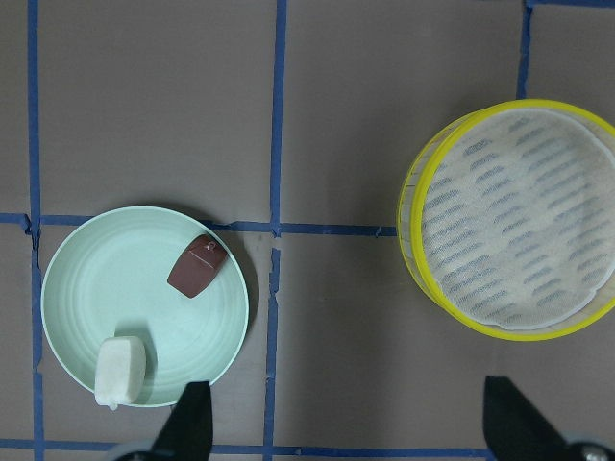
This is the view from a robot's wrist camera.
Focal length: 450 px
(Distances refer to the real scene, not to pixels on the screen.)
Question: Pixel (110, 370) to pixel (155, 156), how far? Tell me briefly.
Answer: Straight-line distance, pixel (110, 370) to pixel (155, 156): 21.3 cm.

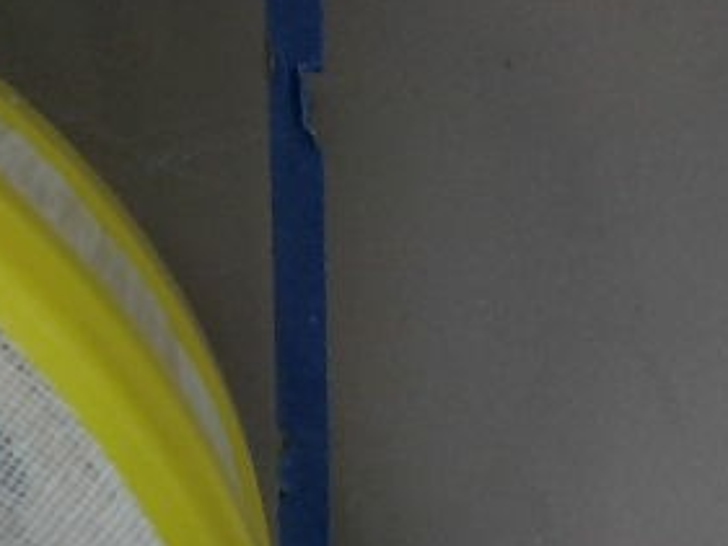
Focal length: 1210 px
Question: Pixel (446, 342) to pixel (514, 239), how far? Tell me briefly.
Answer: Straight-line distance, pixel (446, 342) to pixel (514, 239): 2.3 cm.

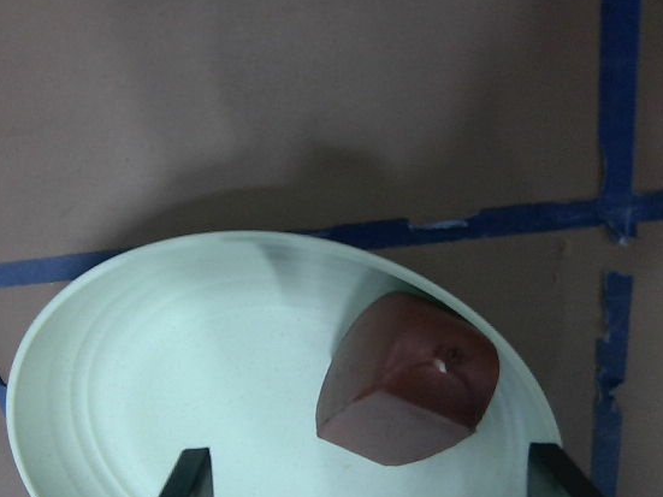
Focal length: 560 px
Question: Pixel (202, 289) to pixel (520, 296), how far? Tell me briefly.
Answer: Straight-line distance, pixel (202, 289) to pixel (520, 296): 10.5 cm.

